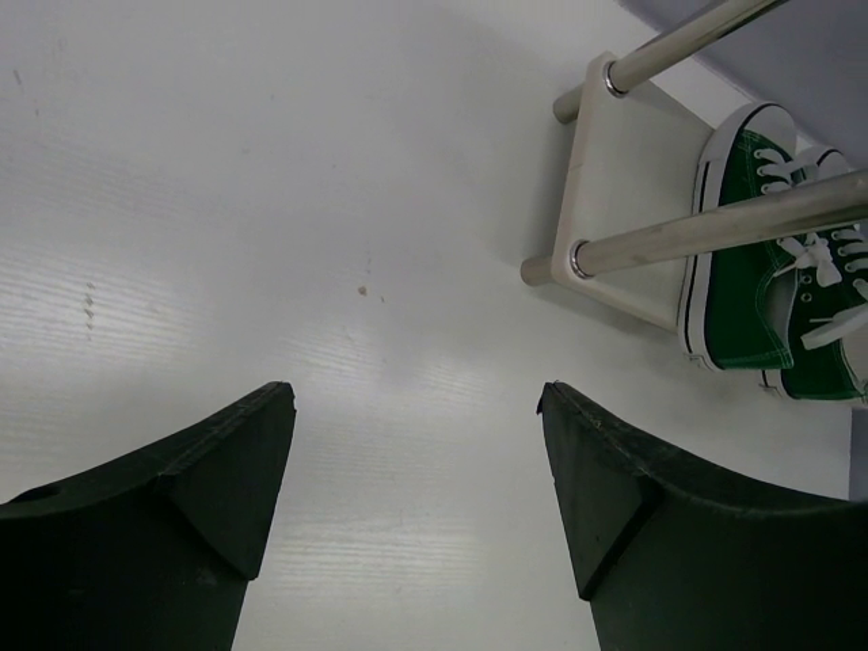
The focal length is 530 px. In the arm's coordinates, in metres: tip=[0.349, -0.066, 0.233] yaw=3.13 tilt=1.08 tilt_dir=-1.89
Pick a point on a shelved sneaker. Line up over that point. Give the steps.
Shelved sneaker: at (734, 322)
Spot straight below the gripper: (260, 392)
Error right in the image ≈ 0.346 m
Error up in the image ≈ 0.052 m
Image right, in the arm's axes = (cos(yaw), sin(yaw)) = (cos(3.13), sin(3.13)) = (-1.000, 0.012)
Image up, in the arm's axes = (-sin(yaw), cos(yaw)) = (-0.012, -1.000)
Move = error right · image right + error up · image up = 0.346 · (-1.000, 0.012) + 0.052 · (-0.012, -1.000) = (-0.347, -0.048) m
Goal = tip + move = (0.349, -0.066) + (-0.347, -0.048) = (0.002, -0.114) m
Length of the move = √((-0.347)² + (-0.048)²) = 0.350 m
Already lined up (within 0.02 m)? 0.350 ≥ 0.02, so no
